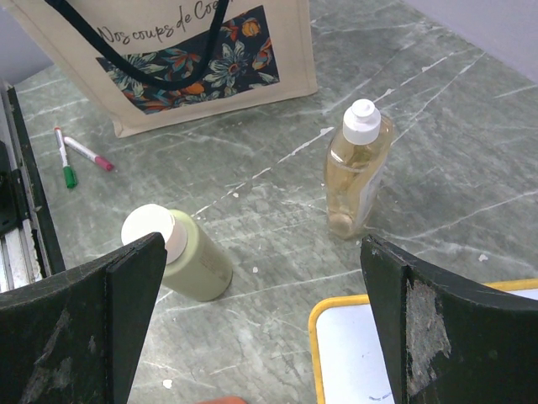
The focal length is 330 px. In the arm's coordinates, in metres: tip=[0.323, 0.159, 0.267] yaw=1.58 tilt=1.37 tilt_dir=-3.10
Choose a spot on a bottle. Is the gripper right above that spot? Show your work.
Bottle: pixel (359, 147)
Spot straight below the gripper: (308, 319)
Gap right in the picture: about 0.060 m
Gap up in the picture: about 0.115 m
Picture right, in the arm's axes = (cos(yaw), sin(yaw)) = (cos(1.58), sin(1.58)) = (-0.009, 1.000)
Picture up, in the arm's axes = (-sin(yaw), cos(yaw)) = (-1.000, -0.009)
Move = gap right * picture right + gap up * picture up = 0.060 * (-0.009, 1.000) + 0.115 * (-1.000, -0.009) = (-0.116, 0.059) m
Target = tip + move = (0.323, 0.159) + (-0.116, 0.059) = (0.207, 0.218) m
Length of the move = sqrt((-0.116)^2 + 0.059^2) = 0.130 m
Lined up (within 0.02 m)? 0.130 >= 0.02, so no
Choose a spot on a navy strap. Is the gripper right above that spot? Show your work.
Navy strap: pixel (79, 27)
Spot straight below the gripper: (308, 319)
Gap right in the picture: about -0.221 m
Gap up in the picture: about 0.276 m
Picture right, in the arm's axes = (cos(yaw), sin(yaw)) = (cos(1.58), sin(1.58)) = (-0.009, 1.000)
Picture up, in the arm's axes = (-sin(yaw), cos(yaw)) = (-1.000, -0.009)
Move = gap right * picture right + gap up * picture up = -0.221 * (-0.009, 1.000) + 0.276 * (-1.000, -0.009) = (-0.274, -0.223) m
Target = tip + move = (0.323, 0.159) + (-0.274, -0.223) = (0.049, -0.064) m
Length of the move = sqrt((-0.274)^2 + (-0.223)^2) = 0.353 m
Lined up (within 0.02 m)? 0.353 >= 0.02, so no
